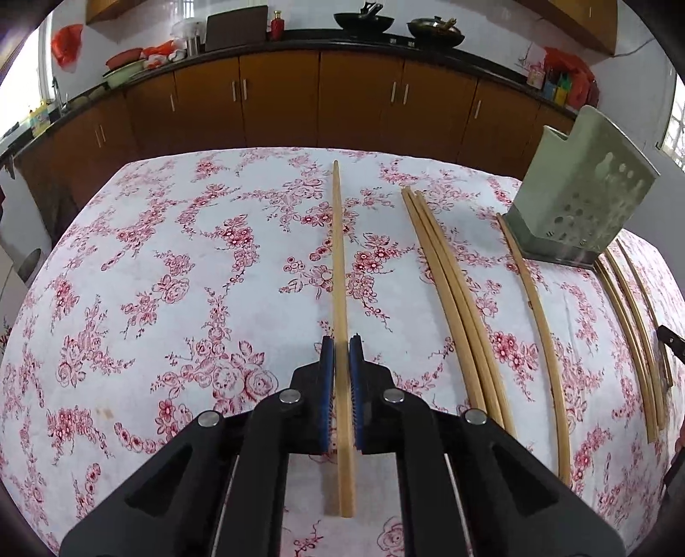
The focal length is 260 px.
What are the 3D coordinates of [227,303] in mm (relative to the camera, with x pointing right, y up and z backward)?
(-67, -14, -145)

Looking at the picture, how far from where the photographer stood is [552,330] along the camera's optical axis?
0.479 feet

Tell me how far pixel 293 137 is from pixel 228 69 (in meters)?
0.518

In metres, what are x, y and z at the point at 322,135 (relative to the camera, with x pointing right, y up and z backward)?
(-0.100, 0.731, -1.206)

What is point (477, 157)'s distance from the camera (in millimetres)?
1238

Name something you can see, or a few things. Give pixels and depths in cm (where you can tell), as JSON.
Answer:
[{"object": "tabletop", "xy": [171, 279], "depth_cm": 15.2}, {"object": "holder", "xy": [587, 193]}]

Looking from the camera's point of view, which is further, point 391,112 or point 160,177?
point 391,112

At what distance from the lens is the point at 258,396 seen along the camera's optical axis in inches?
4.48

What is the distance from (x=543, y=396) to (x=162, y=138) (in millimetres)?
1781

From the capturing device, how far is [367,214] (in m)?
0.202

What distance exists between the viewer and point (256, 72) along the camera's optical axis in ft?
2.994

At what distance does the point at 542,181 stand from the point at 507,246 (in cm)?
6.8

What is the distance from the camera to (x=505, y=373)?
0.417 ft

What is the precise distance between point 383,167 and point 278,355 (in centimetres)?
21.0

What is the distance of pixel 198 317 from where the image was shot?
0.449ft

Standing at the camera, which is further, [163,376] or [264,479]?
[163,376]

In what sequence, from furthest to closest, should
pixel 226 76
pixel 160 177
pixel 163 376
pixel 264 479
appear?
1. pixel 226 76
2. pixel 160 177
3. pixel 163 376
4. pixel 264 479

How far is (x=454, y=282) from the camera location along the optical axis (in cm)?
16.2
